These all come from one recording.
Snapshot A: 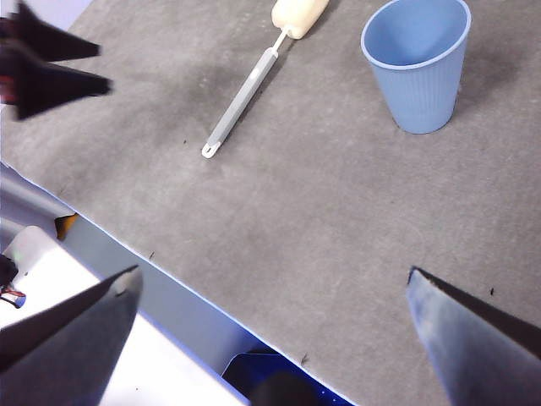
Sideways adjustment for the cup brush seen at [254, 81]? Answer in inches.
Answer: Left 1.1 in
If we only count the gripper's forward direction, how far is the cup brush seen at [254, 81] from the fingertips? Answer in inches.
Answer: Around 15.6 in
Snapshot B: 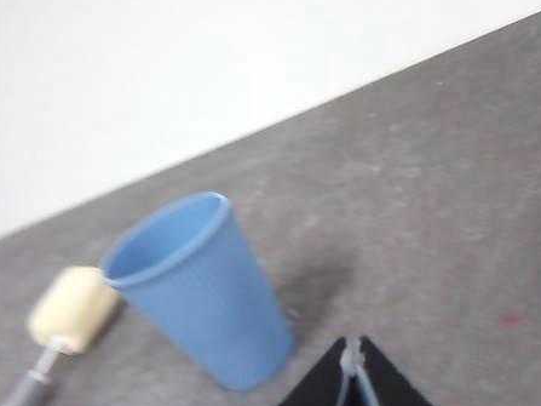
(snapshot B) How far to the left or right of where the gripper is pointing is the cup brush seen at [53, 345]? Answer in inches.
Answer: Left 10.2 in
